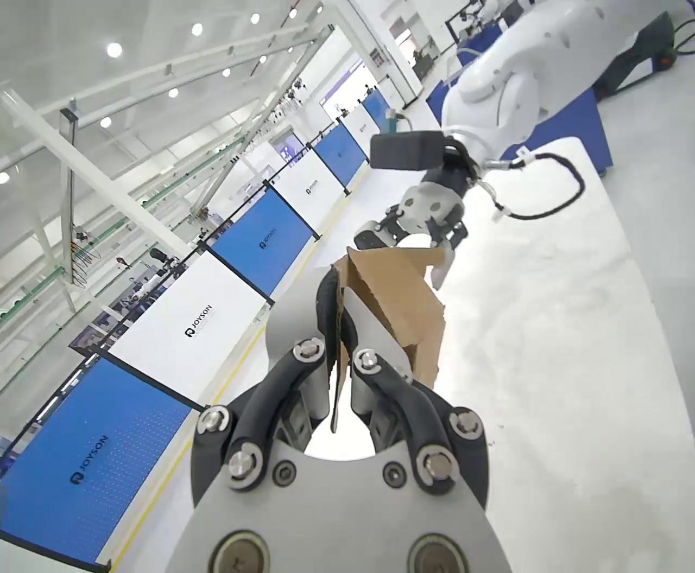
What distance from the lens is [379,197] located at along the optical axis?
3552mm

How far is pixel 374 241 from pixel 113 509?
317.9 centimetres

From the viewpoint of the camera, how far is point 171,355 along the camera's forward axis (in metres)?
2.595

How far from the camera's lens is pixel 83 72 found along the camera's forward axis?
3047 millimetres

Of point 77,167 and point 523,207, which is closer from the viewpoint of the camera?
point 523,207

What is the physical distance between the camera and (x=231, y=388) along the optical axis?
2.605m

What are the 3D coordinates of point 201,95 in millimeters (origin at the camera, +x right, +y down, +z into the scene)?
(-2775, -4001, 5029)

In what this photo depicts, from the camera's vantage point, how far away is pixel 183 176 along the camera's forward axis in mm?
5129

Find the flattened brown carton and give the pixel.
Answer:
(399,295)

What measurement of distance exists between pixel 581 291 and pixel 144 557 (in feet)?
9.332

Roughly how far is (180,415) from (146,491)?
0.672m

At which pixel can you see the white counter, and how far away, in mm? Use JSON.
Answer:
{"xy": [543, 351], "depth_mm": 294}

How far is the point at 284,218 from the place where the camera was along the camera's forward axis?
151.93 inches

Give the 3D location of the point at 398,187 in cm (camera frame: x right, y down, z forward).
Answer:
(77.6, -136.3, 333.1)

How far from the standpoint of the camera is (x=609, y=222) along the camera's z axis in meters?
0.334

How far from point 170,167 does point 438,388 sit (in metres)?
6.439

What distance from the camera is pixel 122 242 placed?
4.653 m

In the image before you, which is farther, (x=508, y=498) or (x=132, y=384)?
(x=132, y=384)

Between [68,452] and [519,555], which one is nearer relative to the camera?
[519,555]
